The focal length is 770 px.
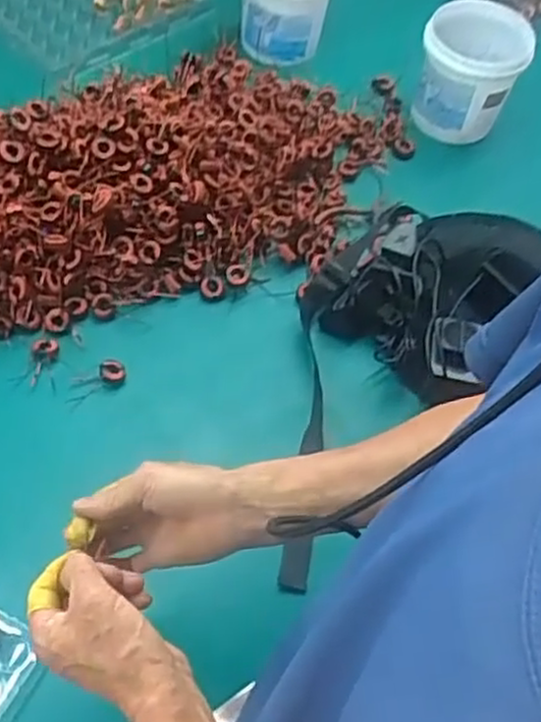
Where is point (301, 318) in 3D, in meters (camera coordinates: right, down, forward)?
(0.033, -0.045, 0.849)

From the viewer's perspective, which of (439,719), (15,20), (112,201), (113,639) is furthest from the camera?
(15,20)

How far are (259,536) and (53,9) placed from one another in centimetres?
91.1

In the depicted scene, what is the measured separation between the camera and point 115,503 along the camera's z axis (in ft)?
1.716

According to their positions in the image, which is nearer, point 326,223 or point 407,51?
point 326,223

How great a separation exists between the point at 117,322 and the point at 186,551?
357mm

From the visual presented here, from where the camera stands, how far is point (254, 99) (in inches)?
38.29

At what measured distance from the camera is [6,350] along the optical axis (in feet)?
2.571

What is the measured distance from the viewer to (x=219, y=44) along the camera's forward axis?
1.075m

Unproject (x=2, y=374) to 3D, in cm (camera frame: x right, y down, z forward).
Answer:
(-27.4, 1.4, 76.7)

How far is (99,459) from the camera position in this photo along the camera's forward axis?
717 millimetres

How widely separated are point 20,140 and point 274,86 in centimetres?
35.4

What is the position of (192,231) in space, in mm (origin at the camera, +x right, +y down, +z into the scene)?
(-86, -141, 855)

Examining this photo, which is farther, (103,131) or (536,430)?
(103,131)

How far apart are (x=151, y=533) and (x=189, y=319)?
34.2 centimetres

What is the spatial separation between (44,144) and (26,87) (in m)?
0.295

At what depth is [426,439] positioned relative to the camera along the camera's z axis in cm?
54.1

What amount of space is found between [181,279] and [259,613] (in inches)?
14.89

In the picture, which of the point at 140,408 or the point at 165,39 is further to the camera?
the point at 165,39

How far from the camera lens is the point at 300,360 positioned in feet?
2.706

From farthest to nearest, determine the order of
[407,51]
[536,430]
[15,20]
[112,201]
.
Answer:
1. [407,51]
2. [15,20]
3. [112,201]
4. [536,430]

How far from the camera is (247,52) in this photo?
109.8cm

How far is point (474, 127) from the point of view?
102.5 cm
